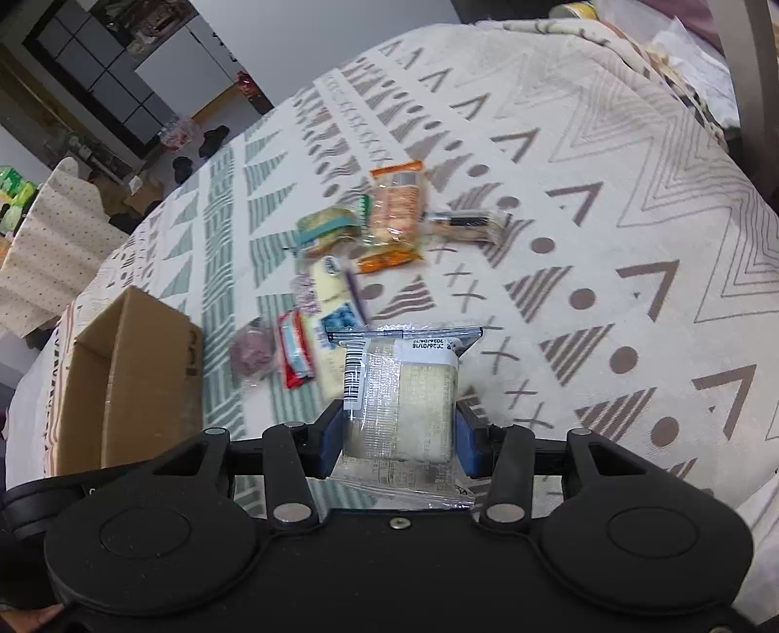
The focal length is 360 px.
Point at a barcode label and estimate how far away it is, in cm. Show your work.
Pixel: (355, 348)
Edges: (351, 409), (357, 339)
Size in the image = √((357 − 351)² + (409 − 339)²) = 70 px
Real size ≈ 2.8 cm
Distance from the camera = focal length × real size ÷ size in the image = 360 × 2.8 ÷ 70 = 14.4 cm
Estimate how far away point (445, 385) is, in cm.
13.0
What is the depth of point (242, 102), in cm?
186.8
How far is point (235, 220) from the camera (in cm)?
40.8
